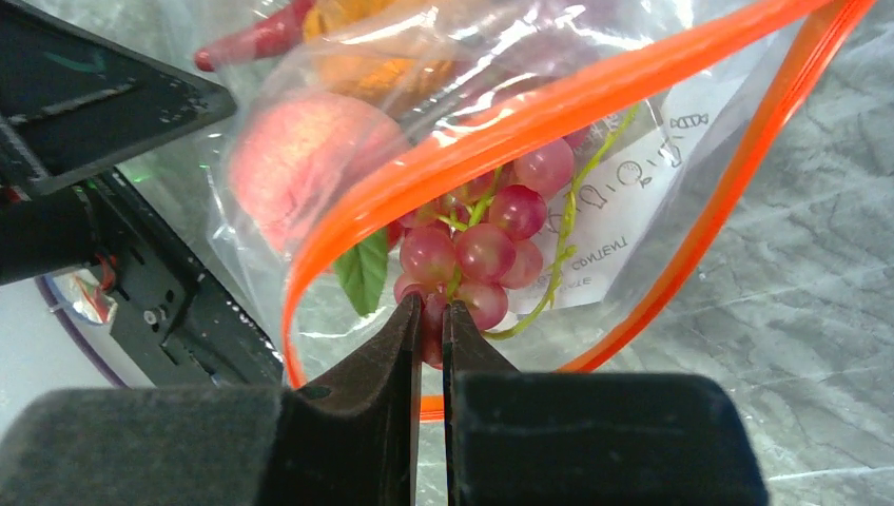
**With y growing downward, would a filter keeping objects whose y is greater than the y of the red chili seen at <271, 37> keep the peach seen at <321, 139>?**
yes

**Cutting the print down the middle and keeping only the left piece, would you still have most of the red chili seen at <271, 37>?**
yes

